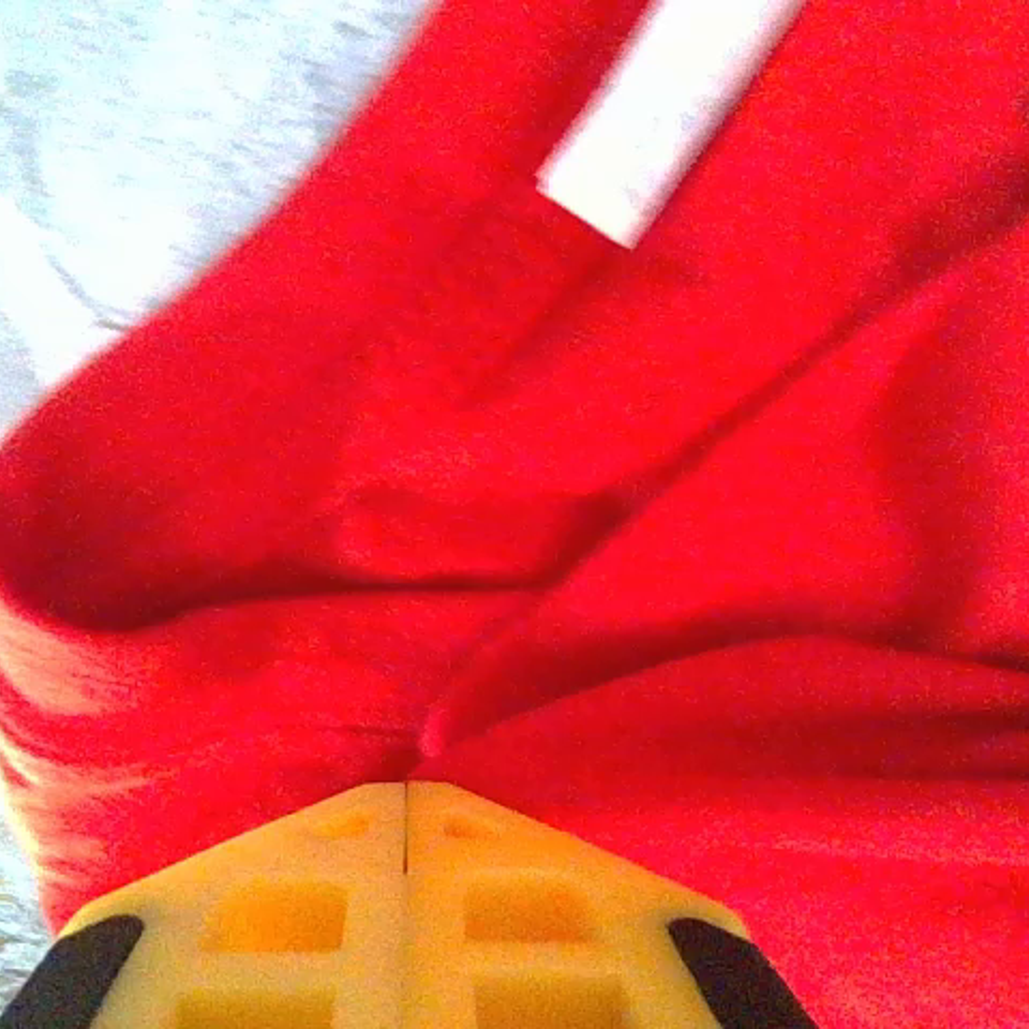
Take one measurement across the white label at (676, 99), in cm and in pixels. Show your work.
Actual size ≈ 1.2 cm
Edges: (620, 61), (717, 128)
Size in the image = √((717 - 620)² + (128 - 61)²) = 118 px
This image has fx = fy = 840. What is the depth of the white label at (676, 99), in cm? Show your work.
Distance from the camera = focal length · actual size / size in the image = 840 · 1.2 / 118 = 8.5 cm
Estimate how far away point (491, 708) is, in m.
0.106
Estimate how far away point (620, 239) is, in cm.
8.9
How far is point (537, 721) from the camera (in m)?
0.105
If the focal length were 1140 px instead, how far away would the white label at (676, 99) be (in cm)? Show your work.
Distance from the camera = focal length · actual size / size in the image = 1140 · 1.2 / 118 = 11.6 cm
